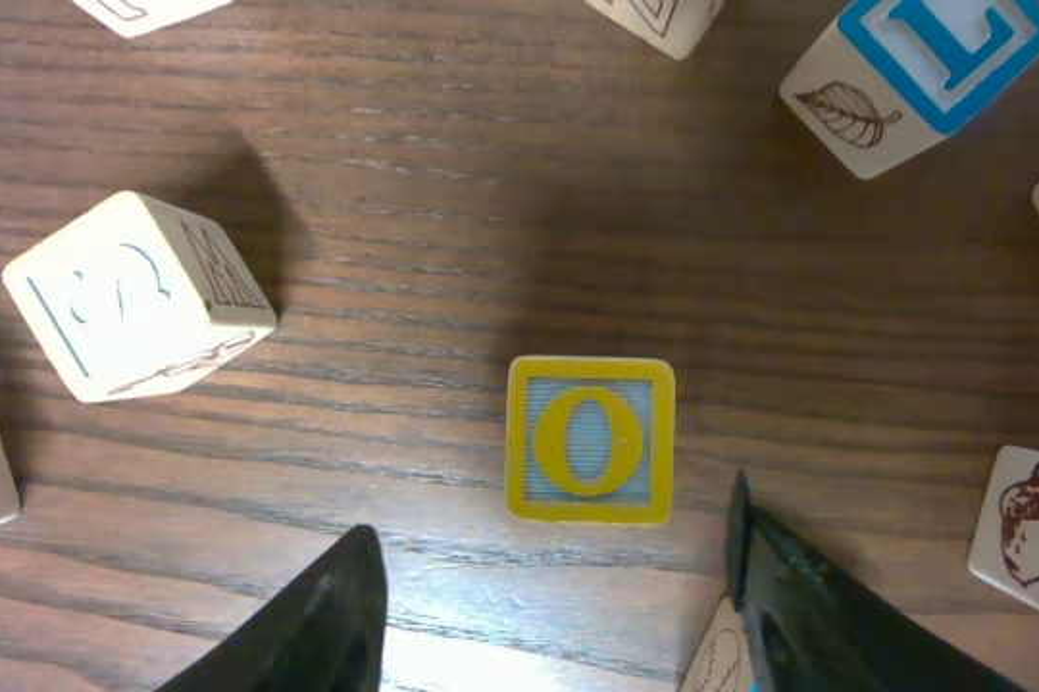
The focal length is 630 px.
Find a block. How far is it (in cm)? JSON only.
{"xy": [133, 289], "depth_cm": 11.4}
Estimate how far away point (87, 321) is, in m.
0.114
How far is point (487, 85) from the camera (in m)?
0.143
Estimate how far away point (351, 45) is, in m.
0.144
